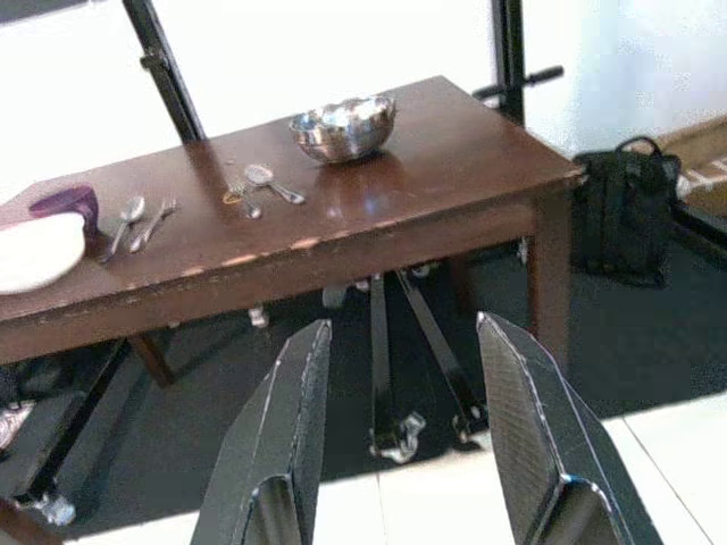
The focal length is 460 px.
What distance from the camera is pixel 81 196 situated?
2.153ft

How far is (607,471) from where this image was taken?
6.9cm

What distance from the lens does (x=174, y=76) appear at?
42.49 inches

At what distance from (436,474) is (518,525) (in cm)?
91.6

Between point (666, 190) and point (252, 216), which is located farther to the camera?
point (666, 190)

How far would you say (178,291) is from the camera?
1.656ft

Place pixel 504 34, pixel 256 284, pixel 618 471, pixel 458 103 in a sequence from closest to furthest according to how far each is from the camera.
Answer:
pixel 618 471
pixel 256 284
pixel 458 103
pixel 504 34

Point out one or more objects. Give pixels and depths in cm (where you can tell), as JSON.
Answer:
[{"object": "white plate", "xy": [34, 253], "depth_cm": 57.6}, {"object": "purple cup", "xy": [67, 207], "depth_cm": 63.9}, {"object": "steel bowl", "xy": [343, 127]}, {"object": "dark wooden desk", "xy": [375, 217], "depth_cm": 50.0}, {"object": "fork", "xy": [153, 226], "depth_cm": 64.5}]

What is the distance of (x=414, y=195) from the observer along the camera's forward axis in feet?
1.72

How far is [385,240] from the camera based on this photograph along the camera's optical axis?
0.48 metres

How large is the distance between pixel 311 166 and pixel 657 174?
0.92 m

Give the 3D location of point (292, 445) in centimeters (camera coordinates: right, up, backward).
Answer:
(-1.2, -2.8, -7.3)

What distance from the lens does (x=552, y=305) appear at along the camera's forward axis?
56.0 cm

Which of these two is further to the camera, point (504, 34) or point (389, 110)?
point (504, 34)

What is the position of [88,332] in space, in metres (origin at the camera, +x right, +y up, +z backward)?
(-0.321, -0.071, -0.531)

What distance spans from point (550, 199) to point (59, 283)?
583 mm

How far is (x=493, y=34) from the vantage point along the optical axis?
110.0 centimetres

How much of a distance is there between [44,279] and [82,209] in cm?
12.5
